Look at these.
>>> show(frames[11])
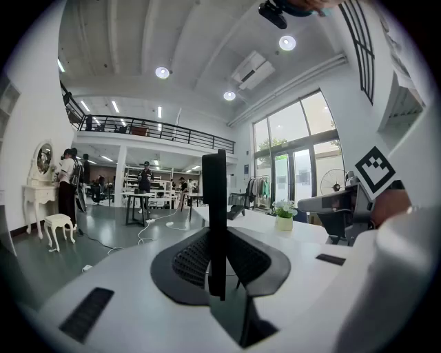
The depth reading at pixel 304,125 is 280 cm.
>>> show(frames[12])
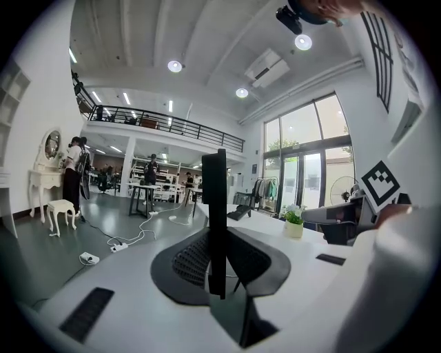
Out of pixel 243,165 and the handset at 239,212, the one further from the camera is pixel 243,165.
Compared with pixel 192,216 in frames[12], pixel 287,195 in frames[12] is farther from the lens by 64 cm.
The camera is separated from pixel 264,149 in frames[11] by 434 cm.
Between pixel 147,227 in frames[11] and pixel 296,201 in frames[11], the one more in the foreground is pixel 147,227 in frames[11].
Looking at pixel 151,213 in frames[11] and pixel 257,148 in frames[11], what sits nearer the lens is pixel 151,213 in frames[11].
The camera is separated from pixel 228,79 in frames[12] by 379 cm.
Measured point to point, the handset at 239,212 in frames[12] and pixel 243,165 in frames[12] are 489 cm apart.
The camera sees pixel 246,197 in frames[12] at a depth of 425 cm.
